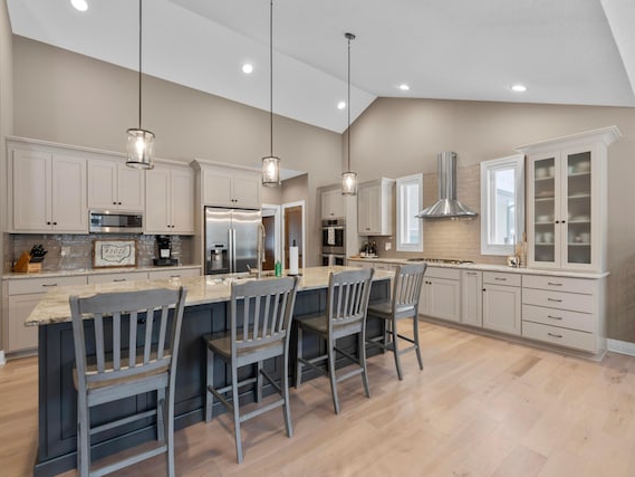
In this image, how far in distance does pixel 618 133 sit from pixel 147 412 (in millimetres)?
5074

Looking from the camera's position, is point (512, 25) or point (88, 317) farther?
point (512, 25)

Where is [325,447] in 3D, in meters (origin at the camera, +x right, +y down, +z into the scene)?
(0.05, 1.31, 2.01)

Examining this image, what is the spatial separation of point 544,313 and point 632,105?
8.06 ft

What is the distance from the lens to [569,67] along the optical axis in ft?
10.0

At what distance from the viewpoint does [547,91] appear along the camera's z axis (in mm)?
3705

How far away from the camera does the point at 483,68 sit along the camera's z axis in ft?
11.7

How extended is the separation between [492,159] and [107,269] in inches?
216

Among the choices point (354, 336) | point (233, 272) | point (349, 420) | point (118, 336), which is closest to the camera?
point (118, 336)

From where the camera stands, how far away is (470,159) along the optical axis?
4.92m

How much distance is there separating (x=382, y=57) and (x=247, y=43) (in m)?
1.89

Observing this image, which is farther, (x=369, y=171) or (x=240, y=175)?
(x=369, y=171)

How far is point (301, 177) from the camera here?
22.2ft

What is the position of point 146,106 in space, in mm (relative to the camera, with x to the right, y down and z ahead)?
(-2535, -1953, 4714)

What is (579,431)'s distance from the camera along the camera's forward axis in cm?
219

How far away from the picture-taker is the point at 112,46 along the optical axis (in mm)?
4174

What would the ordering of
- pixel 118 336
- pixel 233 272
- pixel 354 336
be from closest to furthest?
pixel 118 336 → pixel 354 336 → pixel 233 272

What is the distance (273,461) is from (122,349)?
114 cm

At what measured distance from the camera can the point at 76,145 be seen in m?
4.01

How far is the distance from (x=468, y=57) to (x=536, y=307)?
2.91m

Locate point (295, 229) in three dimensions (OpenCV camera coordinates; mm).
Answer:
(-483, -193, 6825)

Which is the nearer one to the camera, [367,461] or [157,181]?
[367,461]

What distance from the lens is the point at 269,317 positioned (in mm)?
2500
